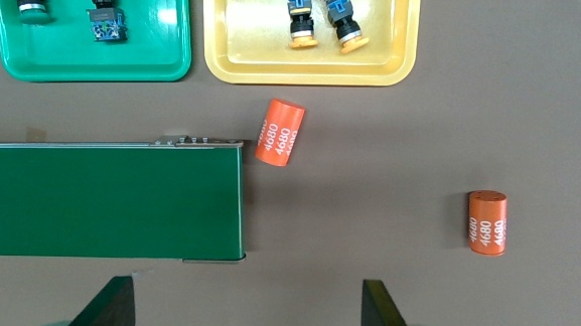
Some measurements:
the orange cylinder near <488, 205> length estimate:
8.8 centimetres
